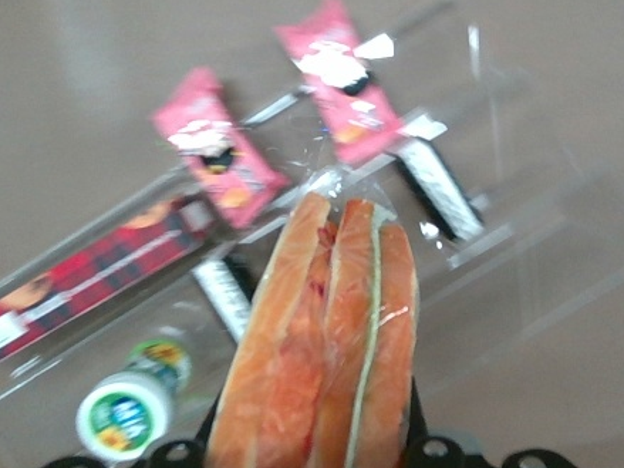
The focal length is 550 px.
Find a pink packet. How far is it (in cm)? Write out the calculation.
Location: (363, 124)
Endpoints: (308, 17), (377, 153)
Apparent span = sqrt((377 - 308)^2 + (153 - 17)^2) = 153 px
Actual span ≈ 12.3 cm
Depth = focal length * actual span / apparent span = 550 * 12.3 / 153 = 44.2 cm
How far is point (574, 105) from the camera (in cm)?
51.2
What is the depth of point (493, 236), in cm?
52.7
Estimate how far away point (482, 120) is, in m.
0.511
